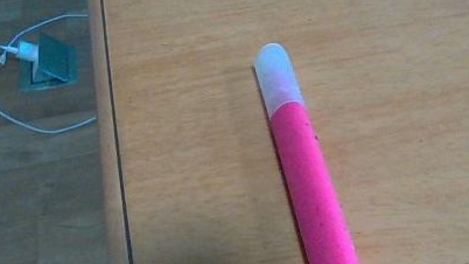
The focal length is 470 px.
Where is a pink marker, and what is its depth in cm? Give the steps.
Pixel: (322, 230)
Endpoints: (293, 213), (337, 199)
Apparent size = √((337 - 293)² + (213 - 199)²) = 46 px
True size ≈ 1.6 cm
Depth = focal length × true size / apparent size = 470 × 1.6 / 46 = 16.3 cm
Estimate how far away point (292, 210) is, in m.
0.17
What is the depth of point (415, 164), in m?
0.18
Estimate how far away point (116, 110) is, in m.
0.20
